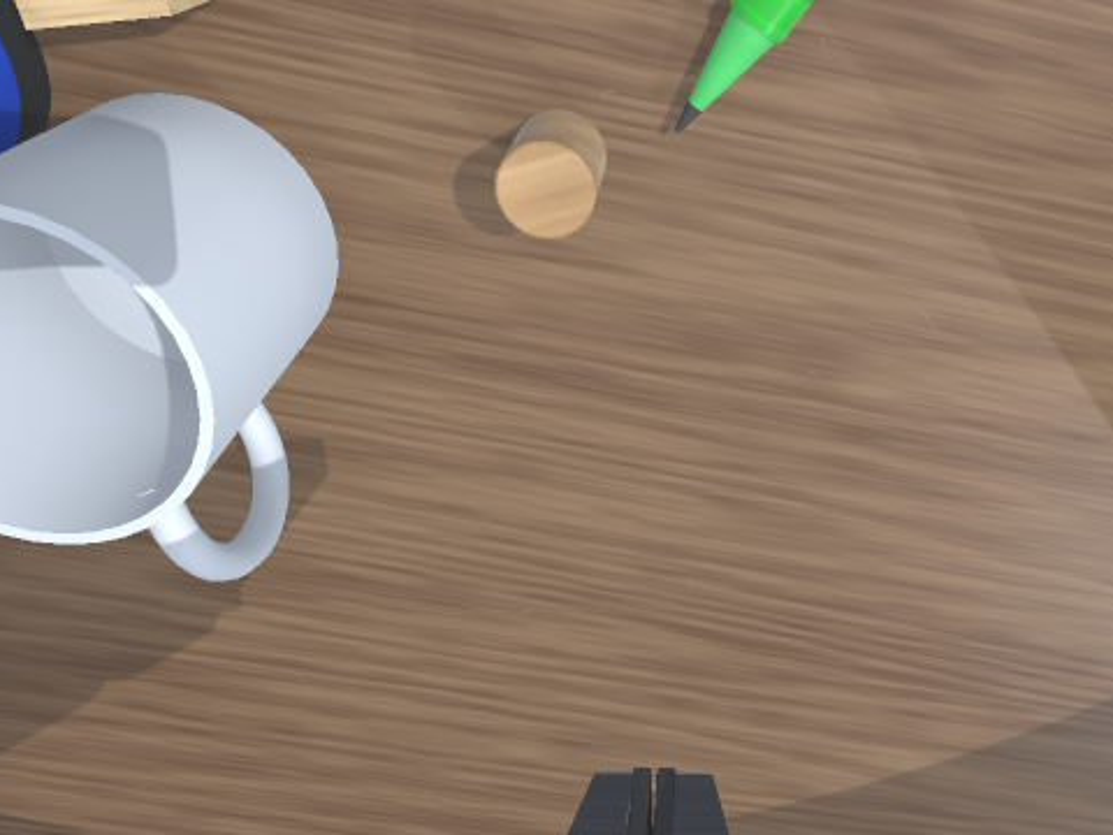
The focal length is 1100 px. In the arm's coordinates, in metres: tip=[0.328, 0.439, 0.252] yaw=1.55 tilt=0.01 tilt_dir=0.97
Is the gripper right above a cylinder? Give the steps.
Cylinder: at (550, 175)
Spot straight below the gripper: (689, 222)
Offset right in the picture ≈ -0.034 m
Offset up in the picture ≈ 0.023 m
Picture right, in the arm's axes = (cos(yaw), sin(yaw)) = (cos(1.55), sin(1.55)) = (0.021, 1.000)
Picture up, in the arm's axes = (-sin(yaw), cos(yaw)) = (-1.000, 0.021)
Move = offset right × picture right + offset up × picture up = -0.034 × (0.021, 1.000) + 0.023 × (-1.000, 0.021) = (-0.024, -0.034) m
Goal = tip + move = (0.328, 0.439) + (-0.024, -0.034) = (0.304, 0.405) m
Length of the move = √((-0.024)² + (-0.034)²) = 0.042 m
Lined up (within 0.02 m)? 0.042 ≥ 0.02, so no
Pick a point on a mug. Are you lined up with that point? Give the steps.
Mug: at (105, 353)
Spot straight below the gripper: (689, 222)
Offset right in the picture ≈ -0.169 m
Offset up in the picture ≈ -0.038 m
Picture right, in the arm's axes = (cos(yaw), sin(yaw)) = (cos(1.55), sin(1.55)) = (0.021, 1.000)
Picture up, in the arm's axes = (-sin(yaw), cos(yaw)) = (-1.000, 0.021)
Move = offset right × picture right + offset up × picture up = -0.169 × (0.021, 1.000) + (-0.038) × (-1.000, 0.021) = (0.034, -0.170) m
Goal = tip + move = (0.328, 0.439) + (0.034, -0.170) = (0.362, 0.269) m
Length of the move = √(0.034² + (-0.170)²) = 0.173 m
Lined up (within 0.02 m)? 0.173 ≥ 0.02, so no
